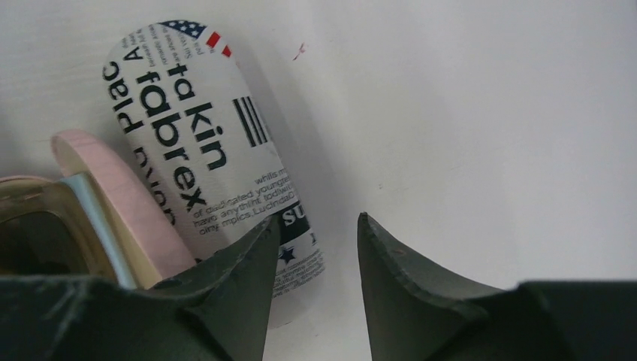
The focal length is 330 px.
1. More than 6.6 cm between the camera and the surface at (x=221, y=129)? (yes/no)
yes
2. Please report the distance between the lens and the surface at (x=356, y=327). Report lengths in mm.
209 mm.
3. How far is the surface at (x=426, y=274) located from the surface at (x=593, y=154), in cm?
Estimated: 27 cm.
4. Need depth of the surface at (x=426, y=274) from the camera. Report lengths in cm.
The camera is 8 cm from the surface at (x=426, y=274).
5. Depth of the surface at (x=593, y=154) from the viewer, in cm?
26 cm, roughly.
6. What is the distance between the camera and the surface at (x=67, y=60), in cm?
I'd estimate 16 cm.
